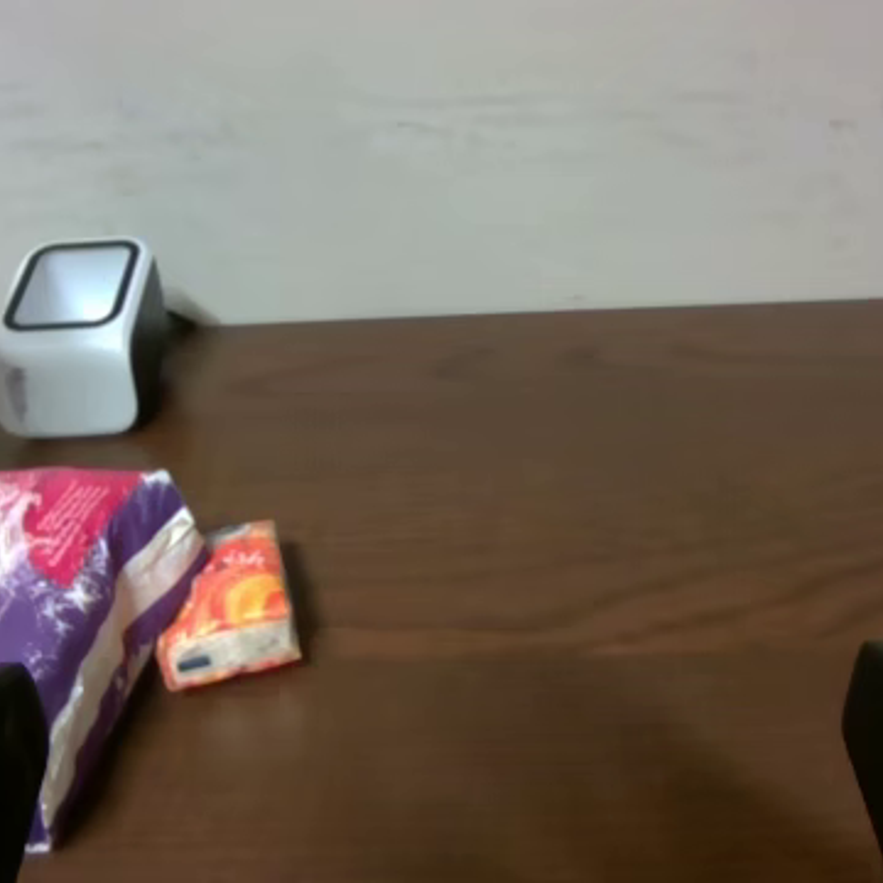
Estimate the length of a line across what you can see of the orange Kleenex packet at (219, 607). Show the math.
True size ≈ 4.6 cm
Endpoints: (209, 559), (233, 675)
Apparent size = sqrt((233 - 209)^2 + (675 - 559)^2) = 118 px
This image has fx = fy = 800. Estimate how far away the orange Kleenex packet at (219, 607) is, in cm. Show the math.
Distance = focal length * true size / apparent size = 800 * 4.6 / 118 = 31.2 cm
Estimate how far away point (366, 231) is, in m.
0.58
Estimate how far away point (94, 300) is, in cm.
48.4
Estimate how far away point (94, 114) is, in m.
0.54
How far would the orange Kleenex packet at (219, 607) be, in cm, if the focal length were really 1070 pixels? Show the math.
Distance = focal length * true size / apparent size = 1070 * 4.6 / 118 = 41.7 cm
